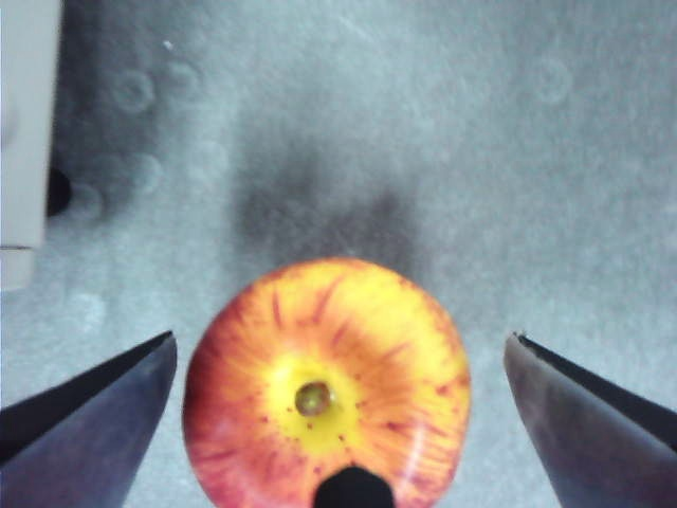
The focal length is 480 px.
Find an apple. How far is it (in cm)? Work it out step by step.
Pixel: (330, 369)
Endpoints: (186, 383), (469, 383)
Span in the image = 469 - 186 = 283 px
Actual span ≈ 6.9 cm
Depth = focal length × actual span / span in the image = 480 × 6.9 / 283 = 11.7 cm
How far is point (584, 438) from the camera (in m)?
0.10
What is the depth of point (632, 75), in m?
0.17
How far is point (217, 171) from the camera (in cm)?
17.4
